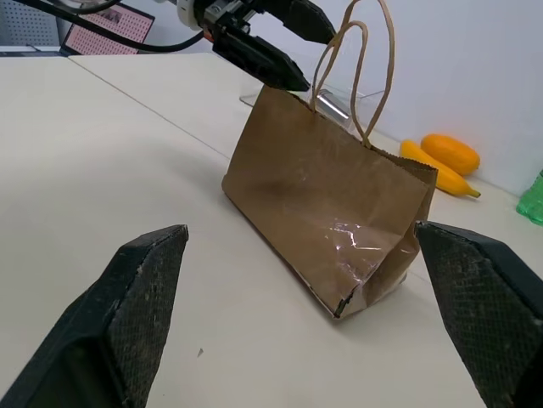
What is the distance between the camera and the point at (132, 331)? 6.5 cm
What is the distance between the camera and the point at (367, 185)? 27.7 cm
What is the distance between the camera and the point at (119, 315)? 6.0 cm
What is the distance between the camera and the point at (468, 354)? 7.6 cm
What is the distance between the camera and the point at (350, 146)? 28.8 cm
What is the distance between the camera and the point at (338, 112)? 63.4 cm
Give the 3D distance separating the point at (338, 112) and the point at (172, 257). 59.9 cm
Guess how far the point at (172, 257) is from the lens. 8.9 cm
